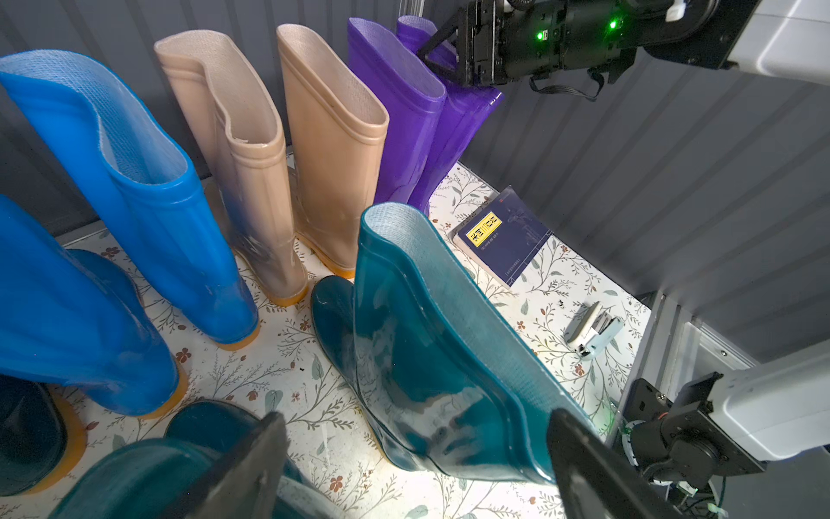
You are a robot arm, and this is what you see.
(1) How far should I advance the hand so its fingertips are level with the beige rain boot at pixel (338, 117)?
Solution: 215 millimetres along the approach axis.
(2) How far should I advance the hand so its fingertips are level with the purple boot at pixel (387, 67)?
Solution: 281 millimetres along the approach axis.
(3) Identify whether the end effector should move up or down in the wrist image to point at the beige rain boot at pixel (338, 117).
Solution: Up, as the camera sees it.
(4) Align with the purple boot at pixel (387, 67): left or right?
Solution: It's left for the purple boot at pixel (387, 67).
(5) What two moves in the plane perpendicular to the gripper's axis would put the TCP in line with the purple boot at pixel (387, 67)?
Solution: Move the gripper 27 millimetres left and 117 millimetres up.
